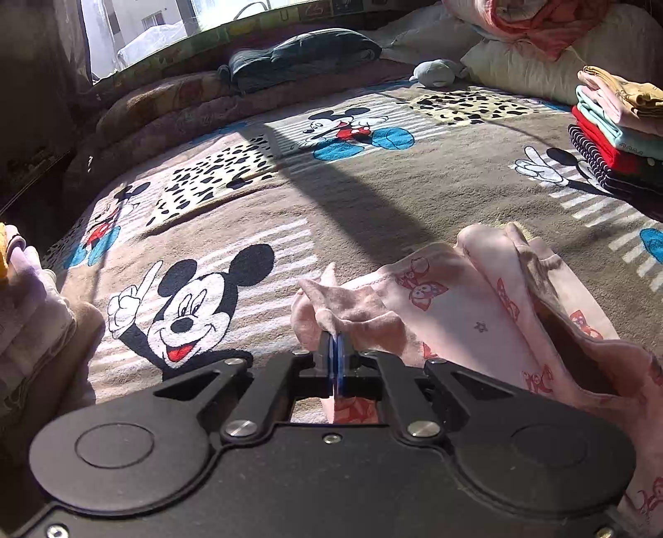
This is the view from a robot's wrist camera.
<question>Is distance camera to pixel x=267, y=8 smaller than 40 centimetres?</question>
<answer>No</answer>
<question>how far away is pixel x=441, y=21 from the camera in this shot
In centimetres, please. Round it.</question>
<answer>84 centimetres</answer>
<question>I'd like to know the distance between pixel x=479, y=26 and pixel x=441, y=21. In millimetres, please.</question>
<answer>215 millimetres</answer>
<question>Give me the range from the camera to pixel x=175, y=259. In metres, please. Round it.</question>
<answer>0.38 metres</answer>
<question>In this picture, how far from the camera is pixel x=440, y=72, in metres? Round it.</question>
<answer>0.76 metres</answer>
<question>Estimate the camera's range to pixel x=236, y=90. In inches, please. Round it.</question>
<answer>37 inches</answer>
